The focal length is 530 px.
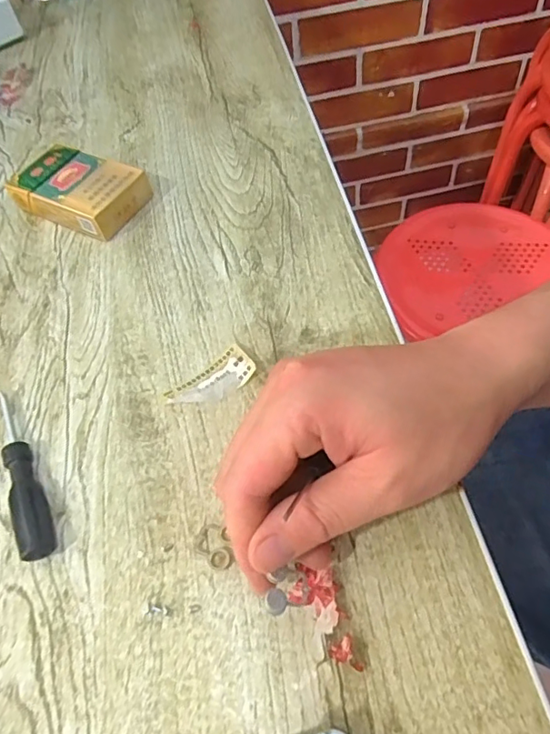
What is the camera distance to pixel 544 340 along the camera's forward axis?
230mm

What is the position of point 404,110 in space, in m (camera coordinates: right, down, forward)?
(0.251, -0.499, 0.991)

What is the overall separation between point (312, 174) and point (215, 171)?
0.249 feet

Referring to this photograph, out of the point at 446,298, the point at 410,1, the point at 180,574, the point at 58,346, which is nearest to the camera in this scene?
the point at 180,574

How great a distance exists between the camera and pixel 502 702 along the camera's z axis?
0.685ft

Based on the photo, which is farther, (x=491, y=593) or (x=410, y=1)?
(x=410, y=1)

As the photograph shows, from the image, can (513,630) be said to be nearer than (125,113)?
Yes

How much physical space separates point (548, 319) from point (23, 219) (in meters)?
0.366

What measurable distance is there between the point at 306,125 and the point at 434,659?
380 mm

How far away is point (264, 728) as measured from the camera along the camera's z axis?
21.8 centimetres

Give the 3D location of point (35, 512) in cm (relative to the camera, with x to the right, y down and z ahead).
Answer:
(-11.7, 7.1, 27.1)

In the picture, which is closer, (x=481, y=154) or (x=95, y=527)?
(x=95, y=527)

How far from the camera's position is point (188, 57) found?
1.655ft

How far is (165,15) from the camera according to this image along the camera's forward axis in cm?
55.9

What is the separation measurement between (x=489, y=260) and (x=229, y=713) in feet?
2.191

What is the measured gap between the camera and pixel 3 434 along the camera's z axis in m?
0.306

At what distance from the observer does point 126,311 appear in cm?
34.4

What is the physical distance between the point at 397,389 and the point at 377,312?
0.399ft

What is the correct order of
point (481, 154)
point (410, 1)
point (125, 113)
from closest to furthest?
point (125, 113)
point (410, 1)
point (481, 154)

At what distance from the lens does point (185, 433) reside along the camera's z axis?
11.52 inches

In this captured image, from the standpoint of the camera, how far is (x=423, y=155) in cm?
108.9

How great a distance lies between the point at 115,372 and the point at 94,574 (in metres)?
0.112

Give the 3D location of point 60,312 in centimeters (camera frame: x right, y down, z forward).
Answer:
(-13.8, -3.6, 35.1)
